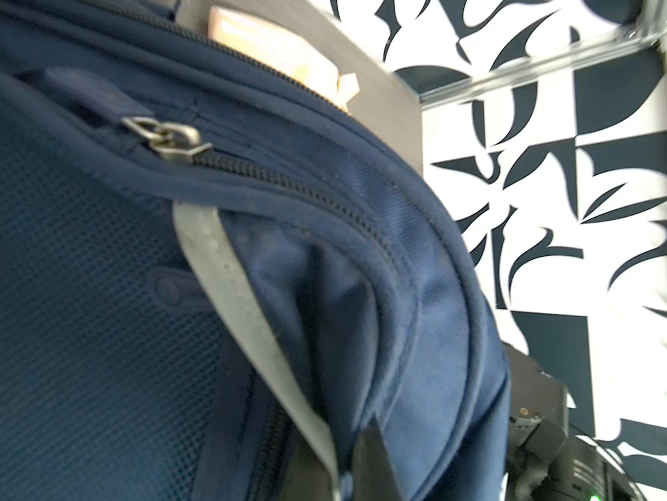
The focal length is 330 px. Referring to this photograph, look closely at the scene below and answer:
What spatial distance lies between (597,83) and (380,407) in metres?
0.822

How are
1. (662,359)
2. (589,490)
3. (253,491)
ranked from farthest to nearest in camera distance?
(662,359) > (589,490) > (253,491)

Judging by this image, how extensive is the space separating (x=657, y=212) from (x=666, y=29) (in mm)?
297

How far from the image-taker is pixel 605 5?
540 mm

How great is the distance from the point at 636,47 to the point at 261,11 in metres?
0.681

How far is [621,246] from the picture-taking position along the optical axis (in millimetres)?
610

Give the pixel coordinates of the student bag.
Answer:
(56, 307)

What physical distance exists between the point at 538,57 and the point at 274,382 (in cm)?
84.8

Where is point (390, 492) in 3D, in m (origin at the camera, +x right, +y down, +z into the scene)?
(0.010, 0.042, 0.063)

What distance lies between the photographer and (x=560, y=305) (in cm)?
66.9

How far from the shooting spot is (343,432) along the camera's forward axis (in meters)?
0.075

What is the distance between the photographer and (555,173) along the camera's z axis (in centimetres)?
67.4

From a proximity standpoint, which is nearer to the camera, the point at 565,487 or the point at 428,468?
the point at 428,468

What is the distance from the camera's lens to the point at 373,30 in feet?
1.934

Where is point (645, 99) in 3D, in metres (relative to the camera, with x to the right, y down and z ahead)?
(0.571, -0.259, 0.587)

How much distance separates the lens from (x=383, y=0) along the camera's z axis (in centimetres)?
52.4

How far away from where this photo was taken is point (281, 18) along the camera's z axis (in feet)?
1.387
